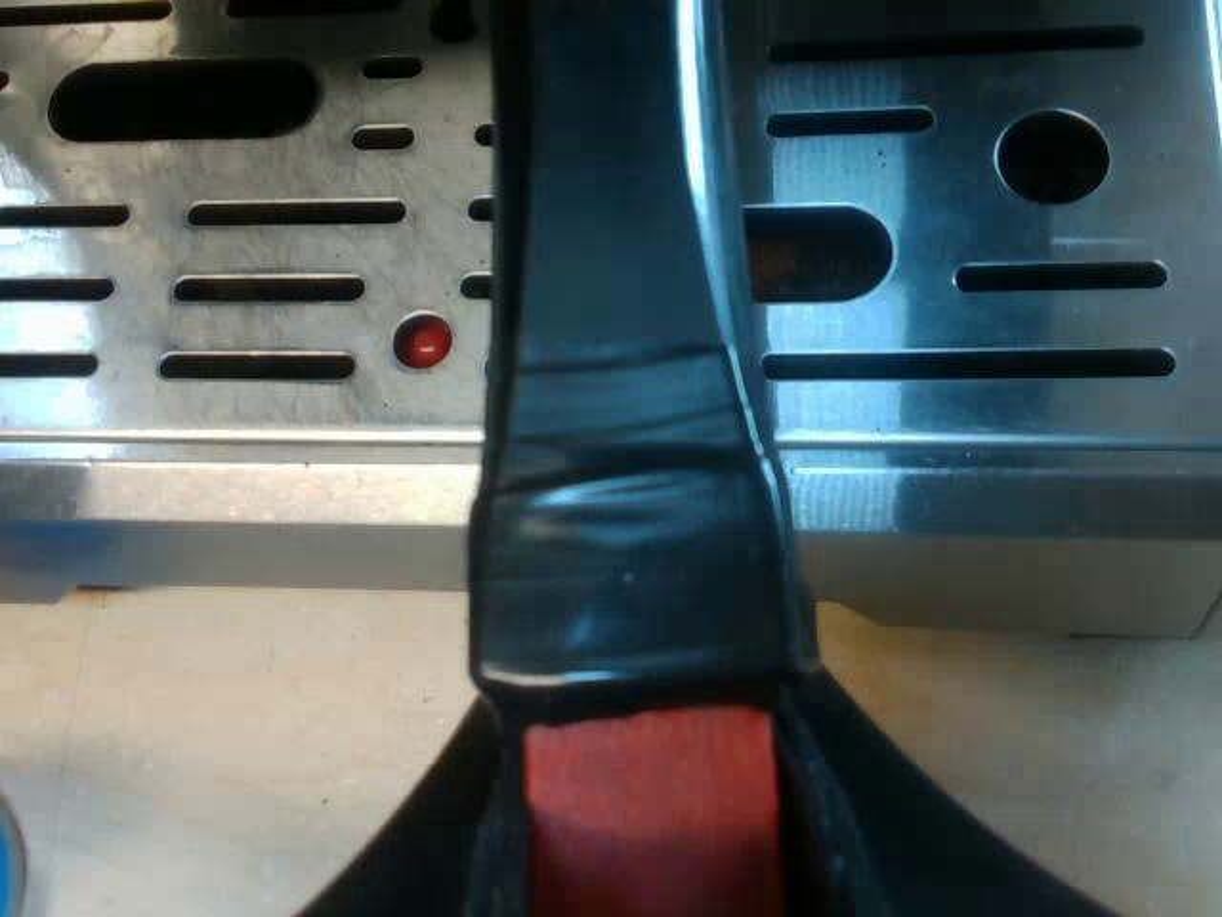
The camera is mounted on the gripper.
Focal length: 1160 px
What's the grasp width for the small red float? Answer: The small red float: about 1.1 cm.
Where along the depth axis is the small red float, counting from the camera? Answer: 21.2 cm or so.
